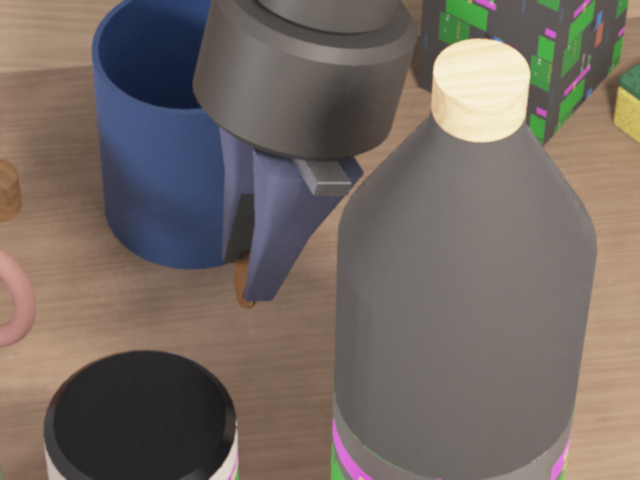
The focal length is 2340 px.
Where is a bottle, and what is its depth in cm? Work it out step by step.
Position in the image: (462, 292)
Edges: (337, 257), (595, 264)
Size in pixels = √((595 - 337)² + (264 - 257)²) = 258 px
Real size ≈ 8.6 cm
Distance = focal length × real size / size in pixels = 2340 × 8.6 / 258 = 78.0 cm
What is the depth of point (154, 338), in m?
1.062
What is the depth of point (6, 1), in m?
1.213
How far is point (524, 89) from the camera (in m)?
0.728
